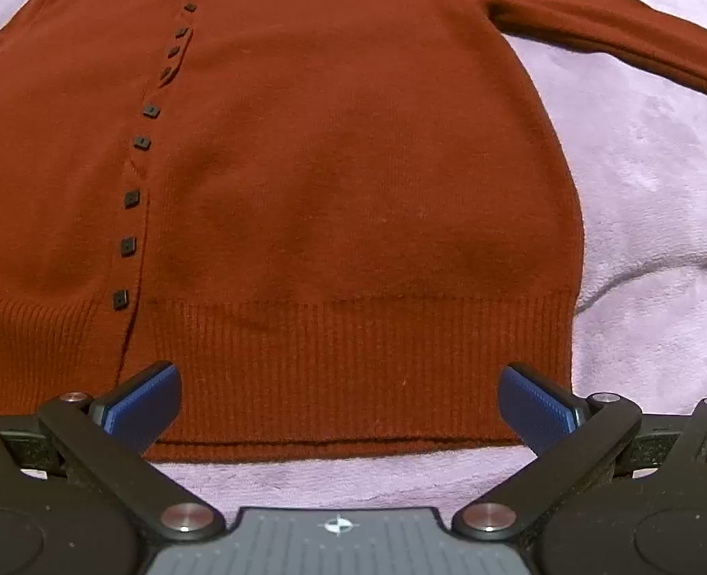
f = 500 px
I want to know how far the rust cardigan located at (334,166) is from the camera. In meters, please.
Its depth is about 0.273 meters.
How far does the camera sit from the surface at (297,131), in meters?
0.286 meters.
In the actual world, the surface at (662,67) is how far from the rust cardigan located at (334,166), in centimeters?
That's roughly 26.5 centimeters.
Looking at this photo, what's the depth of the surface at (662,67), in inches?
The surface at (662,67) sits about 12.1 inches away.
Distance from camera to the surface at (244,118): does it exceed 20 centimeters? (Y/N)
Y
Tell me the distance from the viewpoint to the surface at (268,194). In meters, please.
Approximately 0.266 meters.
